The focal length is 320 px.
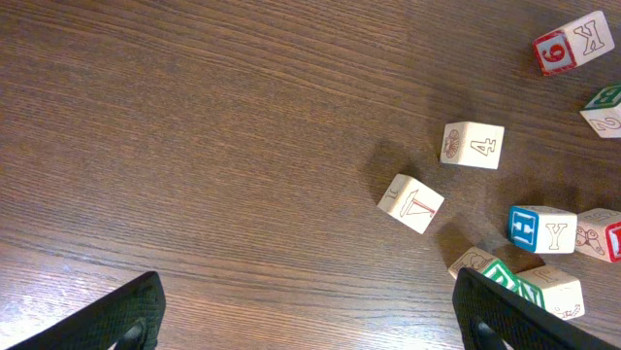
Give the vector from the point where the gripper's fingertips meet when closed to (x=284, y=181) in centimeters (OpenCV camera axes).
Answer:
(-1.9, -3.0, 14.6)

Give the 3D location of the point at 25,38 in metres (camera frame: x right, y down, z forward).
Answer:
(-0.199, -0.096, 0.218)

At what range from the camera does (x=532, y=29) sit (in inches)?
9.74

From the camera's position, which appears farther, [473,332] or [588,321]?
[588,321]

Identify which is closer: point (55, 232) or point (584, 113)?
point (55, 232)

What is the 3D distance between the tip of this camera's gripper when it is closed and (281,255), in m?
0.15

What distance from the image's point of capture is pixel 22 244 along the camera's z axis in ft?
0.75

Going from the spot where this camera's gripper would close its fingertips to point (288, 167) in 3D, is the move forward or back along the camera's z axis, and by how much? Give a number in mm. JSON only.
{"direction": "forward", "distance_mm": 145}

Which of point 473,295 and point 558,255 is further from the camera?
point 558,255

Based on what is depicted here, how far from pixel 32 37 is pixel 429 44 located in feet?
0.94

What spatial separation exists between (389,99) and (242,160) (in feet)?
0.40

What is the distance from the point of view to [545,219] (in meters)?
0.23

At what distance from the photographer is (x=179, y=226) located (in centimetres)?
23.7

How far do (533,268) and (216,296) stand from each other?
263 mm

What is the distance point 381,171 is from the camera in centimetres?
24.7

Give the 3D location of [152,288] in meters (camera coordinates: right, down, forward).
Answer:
(-0.045, 0.032, 0.088)

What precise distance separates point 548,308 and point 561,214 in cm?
7.2

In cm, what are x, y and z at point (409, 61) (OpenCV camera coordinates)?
(7.6, -8.8, 24.1)

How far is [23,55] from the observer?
0.22 metres

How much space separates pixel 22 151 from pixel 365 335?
0.29 m

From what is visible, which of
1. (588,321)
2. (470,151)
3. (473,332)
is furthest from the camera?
(588,321)

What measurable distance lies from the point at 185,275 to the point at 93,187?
94 millimetres

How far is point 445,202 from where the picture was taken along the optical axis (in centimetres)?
25.3

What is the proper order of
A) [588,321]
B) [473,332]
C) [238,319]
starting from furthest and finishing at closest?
[588,321], [238,319], [473,332]

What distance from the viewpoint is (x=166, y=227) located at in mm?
237

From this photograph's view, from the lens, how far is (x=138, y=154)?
9.07 inches

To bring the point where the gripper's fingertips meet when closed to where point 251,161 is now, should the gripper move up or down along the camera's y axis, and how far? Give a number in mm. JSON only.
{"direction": "up", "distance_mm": 44}
